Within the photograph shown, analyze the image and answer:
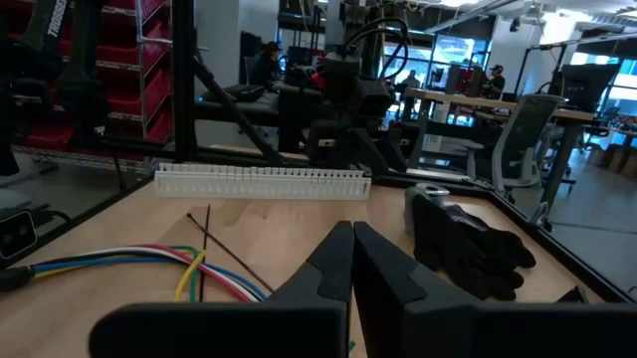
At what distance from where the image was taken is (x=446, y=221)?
47.8cm

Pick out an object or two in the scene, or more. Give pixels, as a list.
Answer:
- cables (240, 279)

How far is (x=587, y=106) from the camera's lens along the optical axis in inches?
132.34

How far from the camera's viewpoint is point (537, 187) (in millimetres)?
2389

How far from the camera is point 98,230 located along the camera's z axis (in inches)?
17.38

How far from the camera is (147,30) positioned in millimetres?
2093

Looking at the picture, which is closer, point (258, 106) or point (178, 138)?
point (178, 138)

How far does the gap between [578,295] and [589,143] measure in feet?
20.077

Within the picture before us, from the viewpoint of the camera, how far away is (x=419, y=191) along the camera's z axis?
0.540 metres

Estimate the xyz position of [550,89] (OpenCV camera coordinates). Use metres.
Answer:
(2.540, -1.002, 3.539)

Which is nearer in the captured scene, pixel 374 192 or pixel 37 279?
pixel 37 279

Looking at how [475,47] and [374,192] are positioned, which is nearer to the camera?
[374,192]

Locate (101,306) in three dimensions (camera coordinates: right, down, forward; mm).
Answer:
(-217, 125, 316)

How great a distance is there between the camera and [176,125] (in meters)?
0.738

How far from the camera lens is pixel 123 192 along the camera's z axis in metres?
0.549

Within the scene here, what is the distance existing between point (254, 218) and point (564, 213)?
11.707ft

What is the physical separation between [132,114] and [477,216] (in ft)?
7.419

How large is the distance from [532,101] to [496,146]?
360 mm
